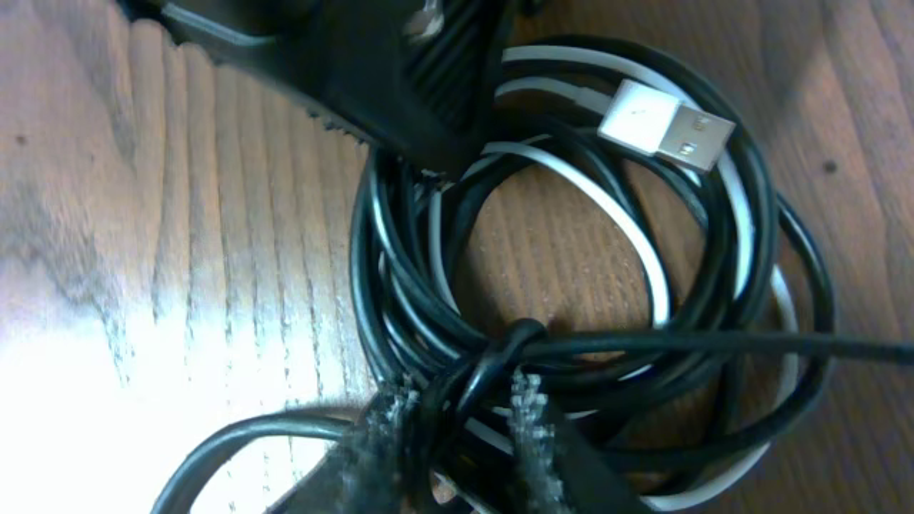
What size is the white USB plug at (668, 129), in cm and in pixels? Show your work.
Real size ≈ 2.6 cm
Edges: (611, 106), (721, 151)
Apparent size = sqrt((721 - 611)^2 + (151 - 106)^2) = 119 px
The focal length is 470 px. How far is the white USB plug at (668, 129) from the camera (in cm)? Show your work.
Distance = focal length * real size / apparent size = 470 * 2.6 / 119 = 10.3 cm
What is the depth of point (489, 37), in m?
0.08
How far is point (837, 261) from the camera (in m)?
0.12
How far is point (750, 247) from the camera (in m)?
0.10
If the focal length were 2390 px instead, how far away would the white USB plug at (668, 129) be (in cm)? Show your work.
Distance = focal length * real size / apparent size = 2390 * 2.6 / 119 = 52.2 cm
